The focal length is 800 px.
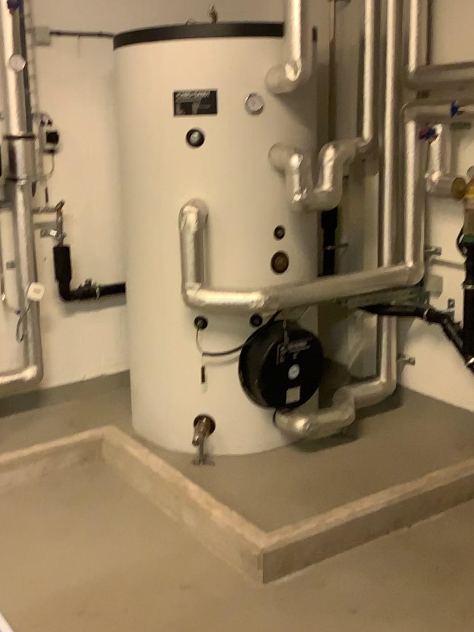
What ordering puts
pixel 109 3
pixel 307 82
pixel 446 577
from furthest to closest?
pixel 307 82 → pixel 109 3 → pixel 446 577

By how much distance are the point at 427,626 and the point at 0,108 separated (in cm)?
301

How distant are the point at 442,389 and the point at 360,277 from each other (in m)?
0.81

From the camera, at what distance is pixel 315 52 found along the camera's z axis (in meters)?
4.40

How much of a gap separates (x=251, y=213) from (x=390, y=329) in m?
1.09

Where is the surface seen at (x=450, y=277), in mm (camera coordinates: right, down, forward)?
(1052, -193, 3976)

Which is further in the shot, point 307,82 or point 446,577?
point 307,82

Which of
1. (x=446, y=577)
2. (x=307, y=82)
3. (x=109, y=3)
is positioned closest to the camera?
(x=446, y=577)

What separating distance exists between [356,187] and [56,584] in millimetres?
2451

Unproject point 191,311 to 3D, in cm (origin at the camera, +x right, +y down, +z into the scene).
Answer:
(-21, -2, 365)

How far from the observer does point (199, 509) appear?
3.17 metres

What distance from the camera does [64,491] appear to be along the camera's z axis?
346cm

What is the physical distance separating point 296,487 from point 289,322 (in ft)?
2.68

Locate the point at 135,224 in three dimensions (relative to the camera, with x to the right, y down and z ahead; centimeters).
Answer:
(-48, -43, 375)

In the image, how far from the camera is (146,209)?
144 inches

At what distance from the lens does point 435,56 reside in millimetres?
3787

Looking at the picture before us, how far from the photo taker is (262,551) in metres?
2.84

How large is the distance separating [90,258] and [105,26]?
1282mm

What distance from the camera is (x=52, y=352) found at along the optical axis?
14.5 ft

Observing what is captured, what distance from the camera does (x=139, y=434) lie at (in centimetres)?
397

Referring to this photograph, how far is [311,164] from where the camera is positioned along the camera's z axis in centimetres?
359
